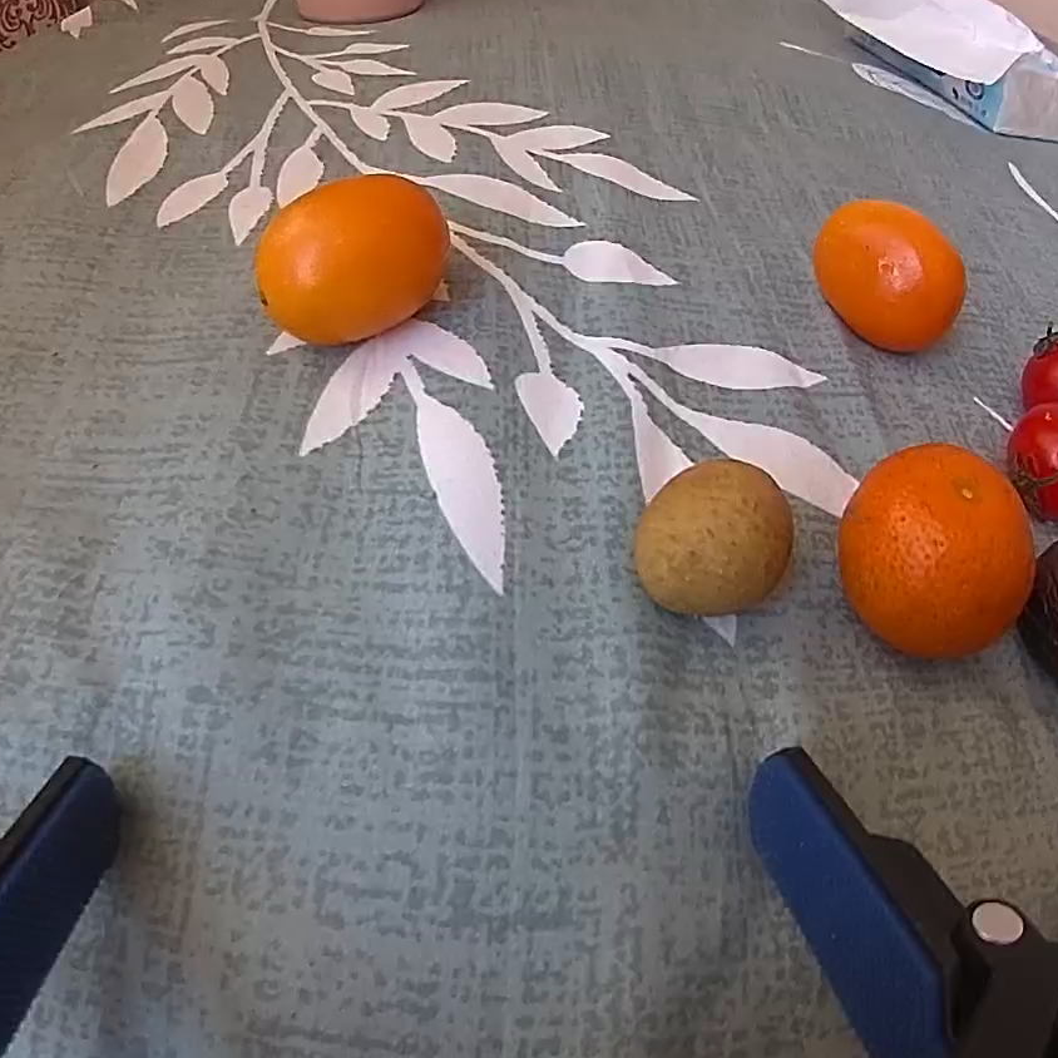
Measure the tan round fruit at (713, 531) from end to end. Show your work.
Real size: about 2.6 cm
Edges: (713, 459), (713, 617)
Apparent size = 617 - 459 = 158 px
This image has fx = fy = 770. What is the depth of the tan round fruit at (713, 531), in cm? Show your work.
Depth = focal length * real size / apparent size = 770 * 2.6 / 158 = 12.7 cm
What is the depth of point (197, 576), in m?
0.13
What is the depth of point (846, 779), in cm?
11.0
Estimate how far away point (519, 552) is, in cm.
13.7
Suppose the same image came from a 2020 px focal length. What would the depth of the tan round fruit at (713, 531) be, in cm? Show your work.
Depth = focal length * real size / apparent size = 2020 * 2.6 / 158 = 33.2 cm
